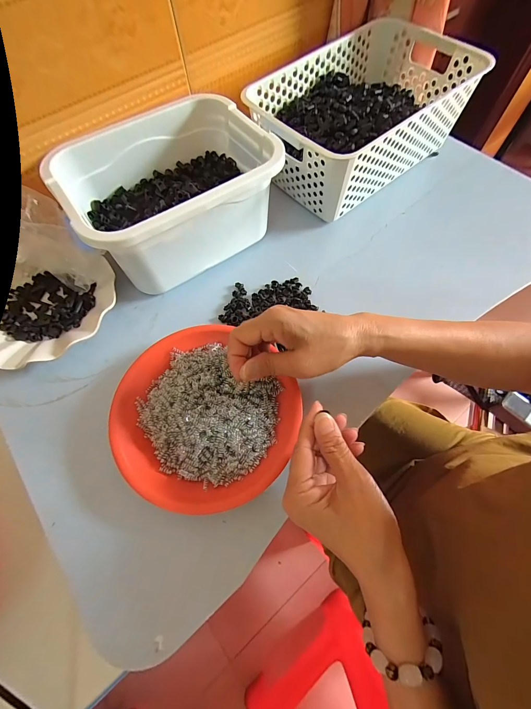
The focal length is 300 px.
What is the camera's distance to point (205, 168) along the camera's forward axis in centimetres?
43.7

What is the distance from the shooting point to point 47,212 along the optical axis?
13.21 inches

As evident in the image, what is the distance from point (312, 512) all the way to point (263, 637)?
2.764 ft

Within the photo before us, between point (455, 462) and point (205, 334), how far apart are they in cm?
34.0

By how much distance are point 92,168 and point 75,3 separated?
142 millimetres

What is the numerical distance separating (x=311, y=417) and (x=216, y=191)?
0.251 m

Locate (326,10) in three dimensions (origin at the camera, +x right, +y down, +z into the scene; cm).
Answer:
(9.0, -50.7, 43.9)

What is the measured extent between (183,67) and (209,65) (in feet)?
0.123

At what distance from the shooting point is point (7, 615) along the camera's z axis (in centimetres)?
31.1

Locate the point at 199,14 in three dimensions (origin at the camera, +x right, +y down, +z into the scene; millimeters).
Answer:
(-80, -410, 359)

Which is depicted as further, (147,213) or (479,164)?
(479,164)

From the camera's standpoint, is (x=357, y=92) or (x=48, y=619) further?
(x=357, y=92)

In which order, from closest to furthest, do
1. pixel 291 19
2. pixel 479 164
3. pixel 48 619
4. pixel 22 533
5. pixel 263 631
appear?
pixel 48 619, pixel 22 533, pixel 291 19, pixel 479 164, pixel 263 631

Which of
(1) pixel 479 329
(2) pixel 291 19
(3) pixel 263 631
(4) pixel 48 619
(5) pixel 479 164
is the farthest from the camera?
(3) pixel 263 631

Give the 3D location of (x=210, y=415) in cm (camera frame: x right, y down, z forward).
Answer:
(-5.5, 6.2, 30.0)

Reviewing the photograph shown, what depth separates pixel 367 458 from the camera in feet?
1.440

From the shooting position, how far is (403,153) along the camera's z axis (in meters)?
0.425

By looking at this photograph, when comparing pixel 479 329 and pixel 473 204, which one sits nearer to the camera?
pixel 479 329

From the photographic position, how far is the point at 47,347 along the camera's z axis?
358mm

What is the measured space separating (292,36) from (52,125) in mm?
373

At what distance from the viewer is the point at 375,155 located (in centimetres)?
38.1

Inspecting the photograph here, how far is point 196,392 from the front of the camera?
310 mm

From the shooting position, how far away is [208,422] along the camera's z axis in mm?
297
